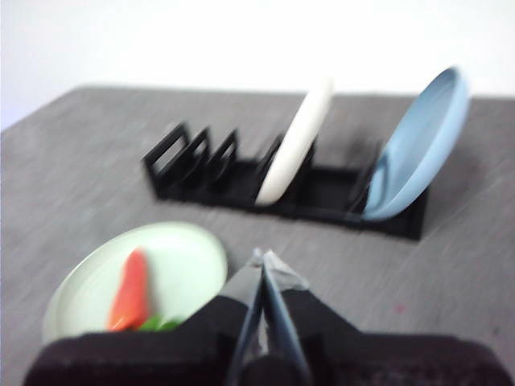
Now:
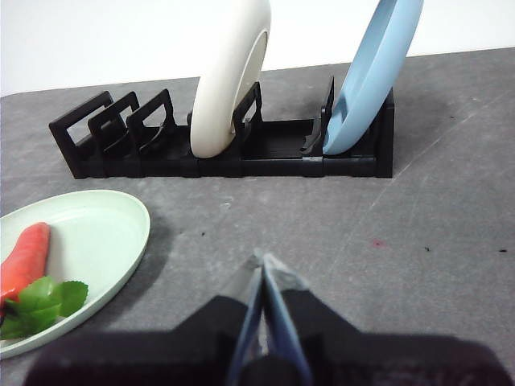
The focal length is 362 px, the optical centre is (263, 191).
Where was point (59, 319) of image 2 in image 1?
hidden
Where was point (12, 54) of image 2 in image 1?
[87, 52]
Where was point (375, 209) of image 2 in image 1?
[402, 273]
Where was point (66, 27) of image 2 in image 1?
[138, 36]
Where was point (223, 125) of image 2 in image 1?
[285, 186]
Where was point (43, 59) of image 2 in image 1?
[114, 60]
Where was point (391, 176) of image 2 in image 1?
[419, 240]
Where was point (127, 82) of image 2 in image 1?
[188, 88]
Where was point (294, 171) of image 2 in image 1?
[339, 223]
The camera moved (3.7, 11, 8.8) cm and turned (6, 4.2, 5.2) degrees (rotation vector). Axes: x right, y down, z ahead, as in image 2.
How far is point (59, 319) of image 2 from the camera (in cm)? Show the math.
In image 1: hidden, so can't triangulate
Estimated depth ≈ 26.1 cm
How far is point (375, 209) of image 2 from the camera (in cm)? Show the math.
In image 1: (402, 273)
Lens distortion: small
Without the rotation = (402, 273) rotated by (-6, -4.2, -5.2) degrees = (384, 299)
Shift in y = 299 - 209 = 90 px
Pixels from centre = 299 - 191 = 108 px
Depth = (focal length * move down - pixels from centre * move ahead) / shift = (362 * 11 - 108 * 8.8) / 90 = (3982 - 950.4) / 90 = 3031.6 / 90 = 33.7 cm
